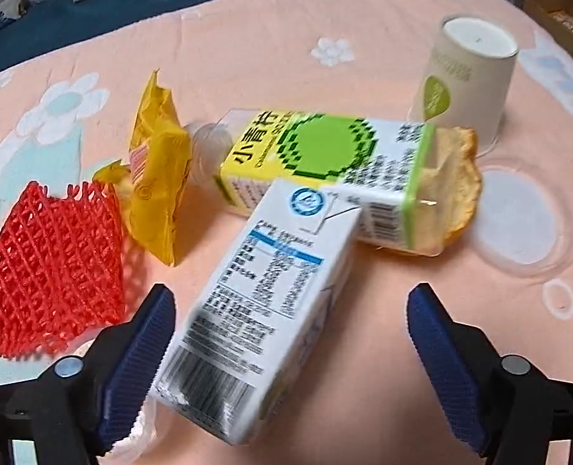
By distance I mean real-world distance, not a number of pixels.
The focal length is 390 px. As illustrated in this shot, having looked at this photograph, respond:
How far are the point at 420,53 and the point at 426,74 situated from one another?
117 mm

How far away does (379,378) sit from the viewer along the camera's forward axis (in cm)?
18.5

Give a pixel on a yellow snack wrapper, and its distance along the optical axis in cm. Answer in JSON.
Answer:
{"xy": [157, 171], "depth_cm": 18.6}

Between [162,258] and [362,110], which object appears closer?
[162,258]

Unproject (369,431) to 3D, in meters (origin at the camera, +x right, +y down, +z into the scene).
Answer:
(0.040, 0.099, 0.172)

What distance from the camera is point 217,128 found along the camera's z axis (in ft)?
0.703

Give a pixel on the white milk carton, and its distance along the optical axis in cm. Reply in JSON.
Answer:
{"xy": [255, 315], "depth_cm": 14.0}

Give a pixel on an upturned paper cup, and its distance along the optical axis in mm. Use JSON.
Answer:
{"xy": [469, 76], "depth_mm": 195}

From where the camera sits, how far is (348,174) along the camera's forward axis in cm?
16.7

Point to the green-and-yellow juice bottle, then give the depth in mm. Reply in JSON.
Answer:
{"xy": [328, 171], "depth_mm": 172}

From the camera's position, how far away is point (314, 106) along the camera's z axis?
283 millimetres

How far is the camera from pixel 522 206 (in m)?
0.228

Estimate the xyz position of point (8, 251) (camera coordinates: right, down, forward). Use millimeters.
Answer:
(-185, 18, 211)

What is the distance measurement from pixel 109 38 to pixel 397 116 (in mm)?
321

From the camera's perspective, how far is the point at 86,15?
1.046 metres

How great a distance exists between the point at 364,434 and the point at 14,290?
0.219m

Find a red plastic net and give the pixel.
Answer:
[50,271]

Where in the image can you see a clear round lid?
(517, 221)

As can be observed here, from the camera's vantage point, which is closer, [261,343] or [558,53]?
[261,343]

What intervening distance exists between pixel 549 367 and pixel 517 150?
161 millimetres

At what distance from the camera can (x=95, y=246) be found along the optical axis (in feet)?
0.650

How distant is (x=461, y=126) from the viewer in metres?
0.225

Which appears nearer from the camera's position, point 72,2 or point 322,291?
point 322,291
